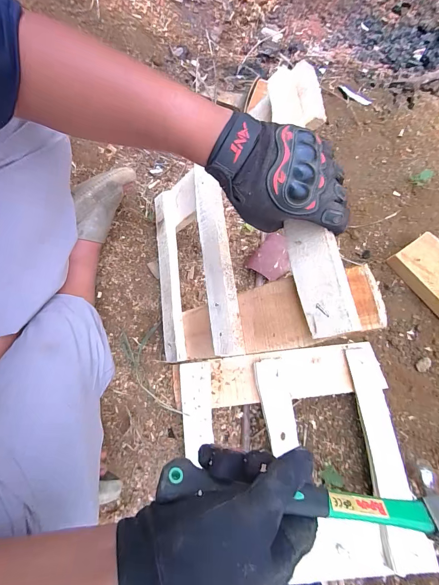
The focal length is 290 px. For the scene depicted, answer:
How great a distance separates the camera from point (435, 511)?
0.898 feet

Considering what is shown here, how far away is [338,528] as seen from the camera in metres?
0.516

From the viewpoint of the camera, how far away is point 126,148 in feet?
2.120

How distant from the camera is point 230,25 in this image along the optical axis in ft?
2.718

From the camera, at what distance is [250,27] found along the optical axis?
2.810 feet

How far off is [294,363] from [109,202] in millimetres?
468

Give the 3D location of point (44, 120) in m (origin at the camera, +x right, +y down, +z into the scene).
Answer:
(-0.183, -0.181, 0.281)

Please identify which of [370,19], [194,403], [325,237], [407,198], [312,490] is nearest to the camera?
[312,490]

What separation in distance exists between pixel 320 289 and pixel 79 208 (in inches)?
16.17

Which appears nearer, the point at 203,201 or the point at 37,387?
the point at 37,387

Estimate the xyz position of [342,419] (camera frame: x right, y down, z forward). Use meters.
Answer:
(0.238, 0.246, 0.595)

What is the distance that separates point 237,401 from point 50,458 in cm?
33.6

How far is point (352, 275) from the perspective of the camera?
0.317 meters

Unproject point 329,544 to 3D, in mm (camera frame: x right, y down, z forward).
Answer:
(178, 410, 506)

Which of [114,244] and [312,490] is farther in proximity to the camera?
[114,244]

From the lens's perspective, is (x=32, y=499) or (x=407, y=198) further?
(x=407, y=198)

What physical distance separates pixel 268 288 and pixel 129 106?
265mm

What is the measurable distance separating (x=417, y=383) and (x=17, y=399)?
67.5 centimetres

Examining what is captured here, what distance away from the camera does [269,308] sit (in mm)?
394

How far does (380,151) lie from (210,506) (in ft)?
2.681

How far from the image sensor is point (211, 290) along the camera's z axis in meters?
0.452

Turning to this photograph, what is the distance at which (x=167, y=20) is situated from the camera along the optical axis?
75.7 cm

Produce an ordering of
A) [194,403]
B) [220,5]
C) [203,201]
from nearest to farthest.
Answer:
[203,201]
[194,403]
[220,5]
